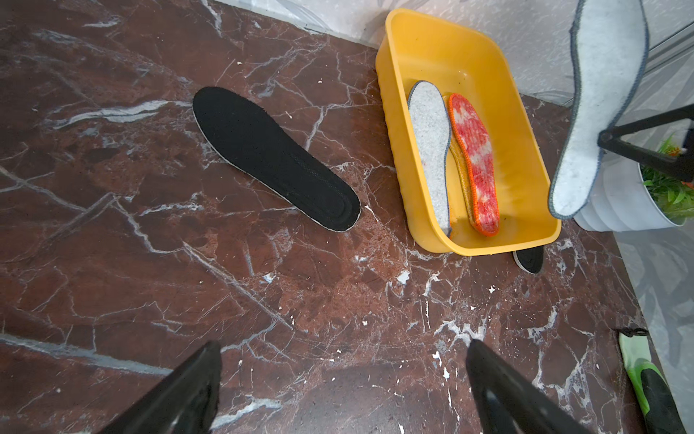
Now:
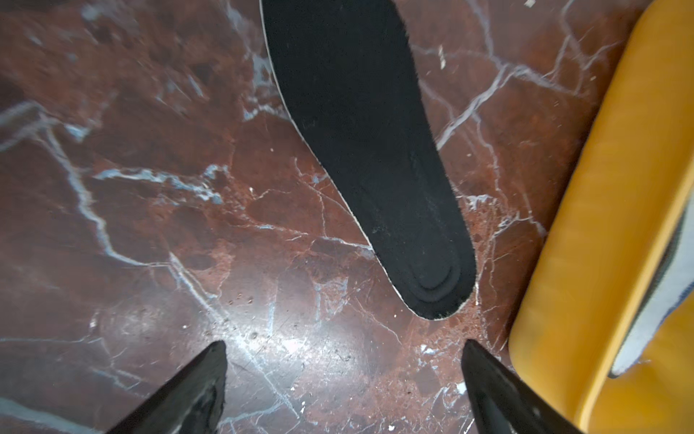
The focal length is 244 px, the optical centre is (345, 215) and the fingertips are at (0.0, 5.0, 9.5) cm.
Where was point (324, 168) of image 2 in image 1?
[251, 175]
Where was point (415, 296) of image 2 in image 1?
[331, 222]
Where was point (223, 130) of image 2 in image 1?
[195, 176]
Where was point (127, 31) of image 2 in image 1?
[145, 153]
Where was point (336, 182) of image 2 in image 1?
[260, 179]
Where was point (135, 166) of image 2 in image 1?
[157, 205]
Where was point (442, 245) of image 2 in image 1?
[331, 191]
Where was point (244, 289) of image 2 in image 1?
[228, 251]
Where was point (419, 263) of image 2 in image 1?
[324, 204]
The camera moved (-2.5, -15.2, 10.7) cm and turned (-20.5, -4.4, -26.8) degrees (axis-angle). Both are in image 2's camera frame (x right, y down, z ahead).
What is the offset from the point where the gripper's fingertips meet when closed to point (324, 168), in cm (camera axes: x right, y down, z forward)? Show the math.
In image 1: (251, 175)
Lens distortion: small
With the camera's turn undone = (251, 175) rotated by (20.5, 4.4, 26.8) degrees = (312, 39)
Disparity in y = 39 - 168 = -129 px
Pixels from centre = 39 - 215 = -176 px
Depth = (focal length * move down - pixels from centre * move ahead) / disparity = (244 * (-15.2) - (-176) * 10.7) / (-129) = (-3708.8 - (-1883.2)) / (-129) = -1825.6 / (-129) = 14.2 cm
Right of the camera: about -1.2 cm
Down from the camera: about -2.5 cm
From the fingertips = (right, down, depth) - fingertips = (-1.2, -2.5, 14.2) - (0.0, 5.0, 9.5) = (-1.2, -7.5, 4.7) cm
Between the fingers? no
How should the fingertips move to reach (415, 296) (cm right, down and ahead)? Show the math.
In image 1: (331, 222)
Lens distortion: small
With the camera's turn undone = (331, 222) rotated by (20.5, 4.4, 26.8) degrees = (368, 132)
Disparity in y = 132 - 296 = -164 px
Pixels from centre = 132 - 215 = -83 px
Depth = (focal length * move down - pixels from centre * move ahead) / disparity = (244 * (-15.2) - (-83) * 10.7) / (-164) = (-3708.8 - (-888.1)) / (-164) = -2820.7 / (-164) = 17.2 cm
Right of the camera: about 5.0 cm
Down from the camera: about 5.4 cm
From the fingertips = (right, down, depth) - fingertips = (5.0, 5.4, 17.2) - (0.0, 5.0, 9.5) = (5.0, 0.4, 7.7) cm
Between the fingers? no
